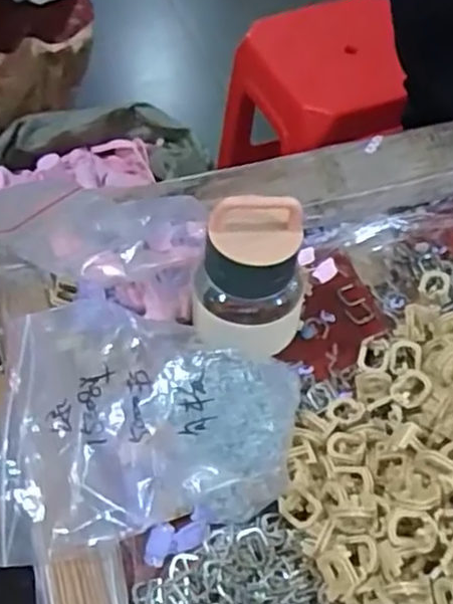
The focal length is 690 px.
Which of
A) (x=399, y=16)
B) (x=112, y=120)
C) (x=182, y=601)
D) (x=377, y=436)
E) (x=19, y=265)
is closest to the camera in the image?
(x=182, y=601)

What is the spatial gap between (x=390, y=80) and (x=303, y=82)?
142 mm

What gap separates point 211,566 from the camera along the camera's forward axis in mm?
401

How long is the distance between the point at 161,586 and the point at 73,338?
0.183m

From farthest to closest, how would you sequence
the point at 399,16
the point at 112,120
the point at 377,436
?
the point at 112,120, the point at 399,16, the point at 377,436

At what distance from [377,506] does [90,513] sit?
167 mm

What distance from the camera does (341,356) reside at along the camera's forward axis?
0.512 meters

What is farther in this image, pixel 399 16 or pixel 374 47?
pixel 374 47

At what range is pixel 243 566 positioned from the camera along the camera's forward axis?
39.6cm

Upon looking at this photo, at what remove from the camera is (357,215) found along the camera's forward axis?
0.581 meters

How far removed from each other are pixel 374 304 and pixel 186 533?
0.236 meters

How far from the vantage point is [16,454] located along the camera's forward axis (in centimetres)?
42.3

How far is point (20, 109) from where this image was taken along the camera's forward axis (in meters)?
1.107

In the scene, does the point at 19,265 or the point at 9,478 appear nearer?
the point at 9,478

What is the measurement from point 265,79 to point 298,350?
2.714 ft

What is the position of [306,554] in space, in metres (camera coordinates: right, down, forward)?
(0.047, 0.149, 0.399)

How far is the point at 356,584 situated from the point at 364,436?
98mm

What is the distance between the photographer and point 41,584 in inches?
15.18

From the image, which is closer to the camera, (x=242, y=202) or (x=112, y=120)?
(x=242, y=202)

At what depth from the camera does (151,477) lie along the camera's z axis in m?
0.404

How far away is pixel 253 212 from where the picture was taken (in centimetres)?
42.9

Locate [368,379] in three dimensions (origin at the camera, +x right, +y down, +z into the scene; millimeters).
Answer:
(99, 55, 486)

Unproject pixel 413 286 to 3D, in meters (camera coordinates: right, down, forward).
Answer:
(0.146, -0.011, 0.550)
